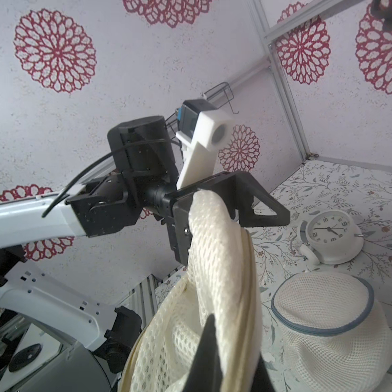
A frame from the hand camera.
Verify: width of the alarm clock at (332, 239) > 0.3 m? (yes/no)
no
